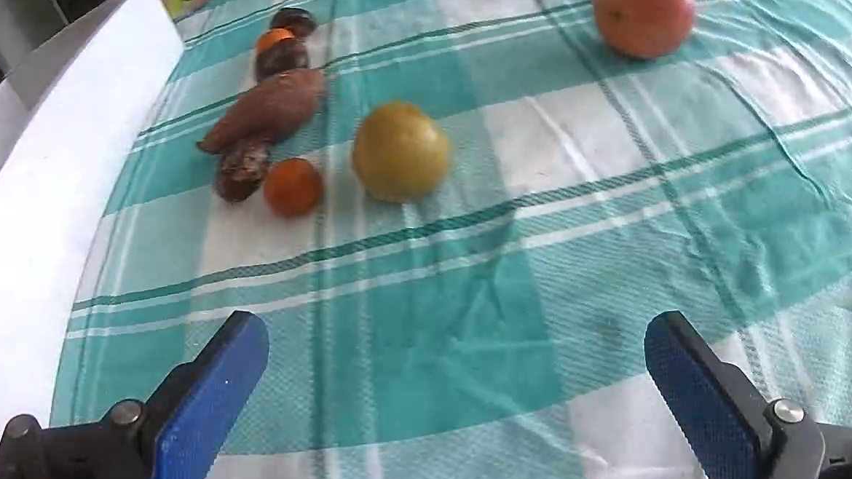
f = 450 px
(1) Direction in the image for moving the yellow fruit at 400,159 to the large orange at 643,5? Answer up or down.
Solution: up
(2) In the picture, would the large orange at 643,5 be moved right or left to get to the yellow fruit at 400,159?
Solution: left
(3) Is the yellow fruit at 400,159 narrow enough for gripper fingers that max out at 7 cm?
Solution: yes
